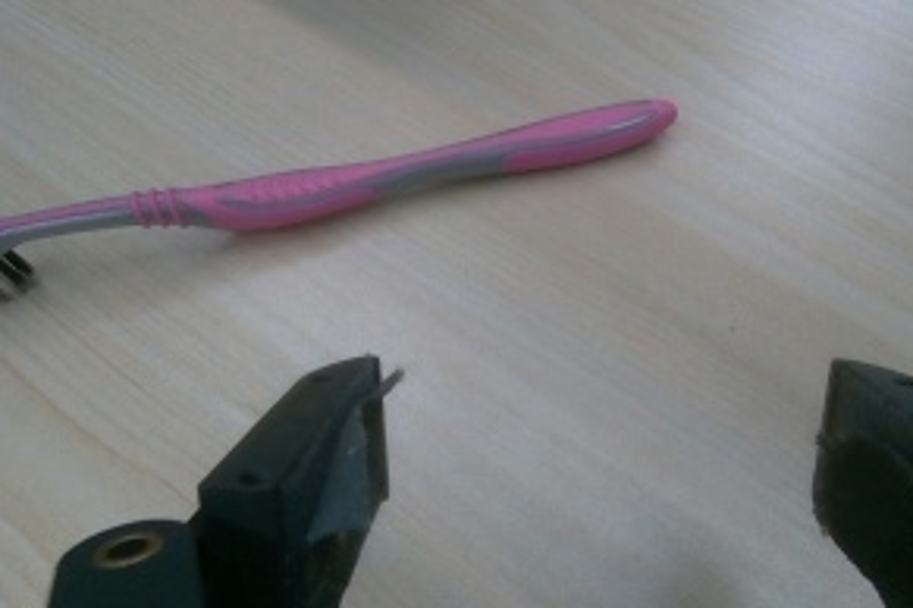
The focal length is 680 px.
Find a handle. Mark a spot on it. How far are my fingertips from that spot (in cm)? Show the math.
Where the fingertips would meet: pixel (592, 393), depth ≈ 11.2 cm
Handle: pixel (274, 202), depth ≈ 15.5 cm
Ahead = object depth - fingertip depth = 15.5 - 11.2 = 4.3 cm
Right of the fingertips ≈ -6.9 cm
Down from the fingertips ≈ -4.1 cm
Total distance = √(ahead² + right² + down²) = √(4.3² + (-6.9)² + (-4.1)²) = 9.1 cm
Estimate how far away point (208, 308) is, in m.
0.155
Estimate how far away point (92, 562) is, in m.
0.059
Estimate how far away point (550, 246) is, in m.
0.166
